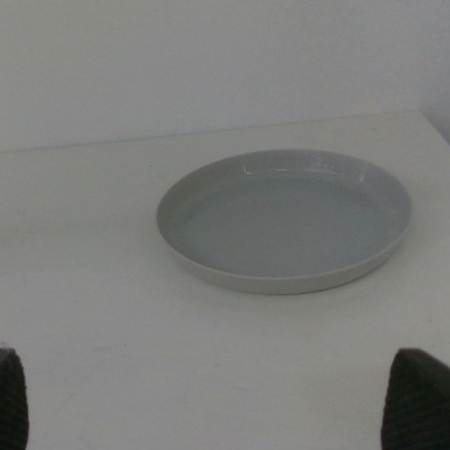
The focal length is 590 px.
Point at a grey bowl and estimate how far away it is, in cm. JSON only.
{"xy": [285, 217], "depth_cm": 45.6}
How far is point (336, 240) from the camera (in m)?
0.423
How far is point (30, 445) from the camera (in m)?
0.307
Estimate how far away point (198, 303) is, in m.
0.389
